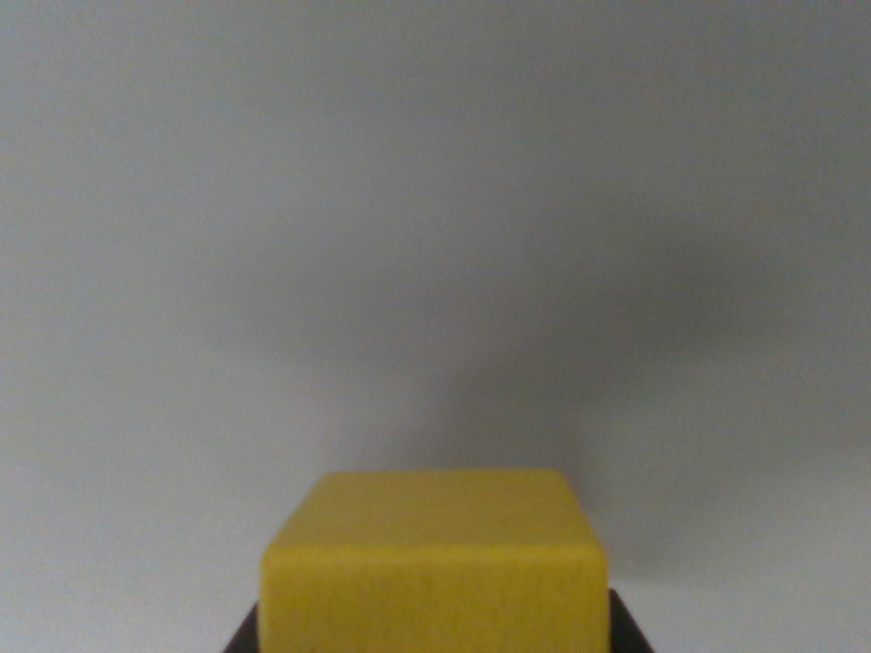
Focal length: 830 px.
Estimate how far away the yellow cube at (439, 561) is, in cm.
10.4
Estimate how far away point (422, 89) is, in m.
0.174
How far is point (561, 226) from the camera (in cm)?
17.5
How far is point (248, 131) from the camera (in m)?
0.177
